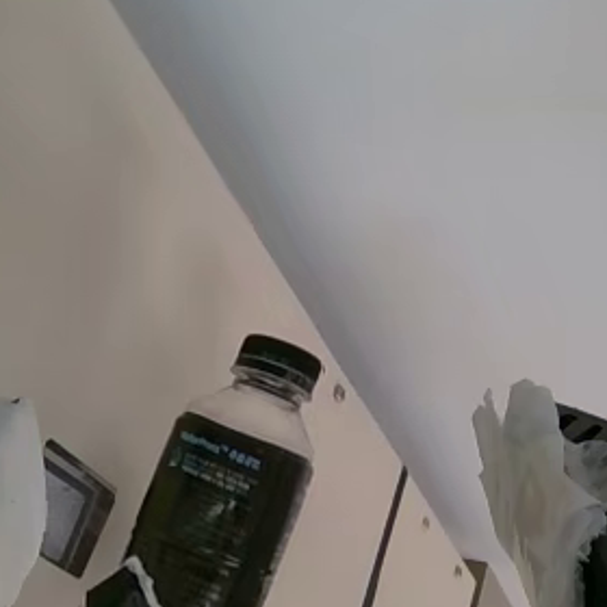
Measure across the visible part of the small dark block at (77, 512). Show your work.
Actual size: about 6.2 cm
Endpoints: (76, 575), (79, 460)
Apparent size = sqrt((79 - 76)^2 + (575 - 460)^2) = 115 px
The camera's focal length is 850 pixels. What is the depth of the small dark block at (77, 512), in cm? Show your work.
Distance from the camera = focal length * actual size / apparent size = 850 * 6.2 / 115 = 45.8 cm
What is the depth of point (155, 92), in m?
0.465
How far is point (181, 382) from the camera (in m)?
0.512
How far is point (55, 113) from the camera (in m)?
0.403
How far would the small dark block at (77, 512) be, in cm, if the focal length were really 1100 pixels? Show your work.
Distance from the camera = focal length * actual size / apparent size = 1100 * 6.2 / 115 = 59.3 cm
